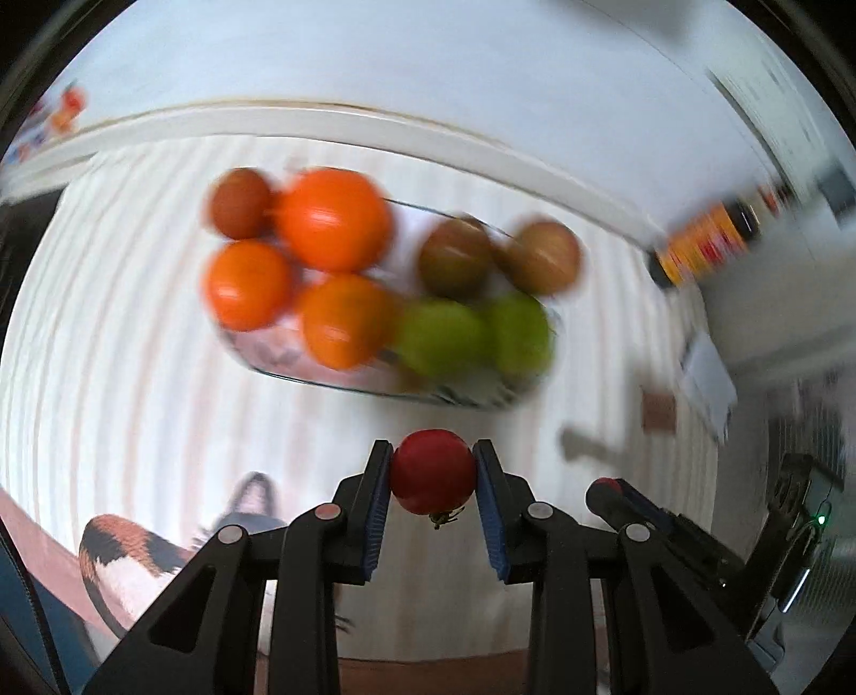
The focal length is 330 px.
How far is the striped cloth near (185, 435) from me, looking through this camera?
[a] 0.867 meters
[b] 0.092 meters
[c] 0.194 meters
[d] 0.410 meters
c
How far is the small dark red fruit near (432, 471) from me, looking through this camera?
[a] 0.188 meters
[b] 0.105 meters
b
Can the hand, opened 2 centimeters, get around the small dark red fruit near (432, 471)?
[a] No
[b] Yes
a
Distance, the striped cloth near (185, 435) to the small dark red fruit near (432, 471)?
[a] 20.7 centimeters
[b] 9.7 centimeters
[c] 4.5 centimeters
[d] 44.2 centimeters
a
